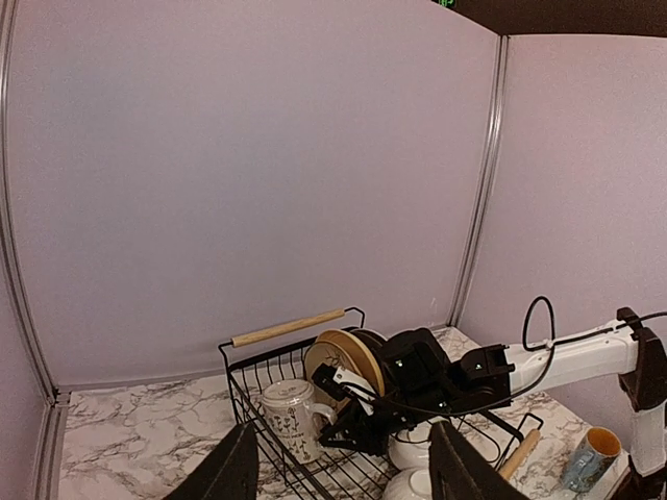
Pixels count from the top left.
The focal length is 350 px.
i need the depth for point (458, 468)
Use cm. Return JSON.

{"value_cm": 6.7}

i need the depth for point (508, 429)
Use cm. Return JSON.

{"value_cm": 48.5}

i need the depth for point (176, 320)
Use cm. Return JSON.

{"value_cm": 70.1}

i need the depth for point (532, 148)
Use cm. Return JSON.

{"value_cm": 84.7}

i need the depth for point (336, 417)
Use cm. Return JSON.

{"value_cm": 48.3}

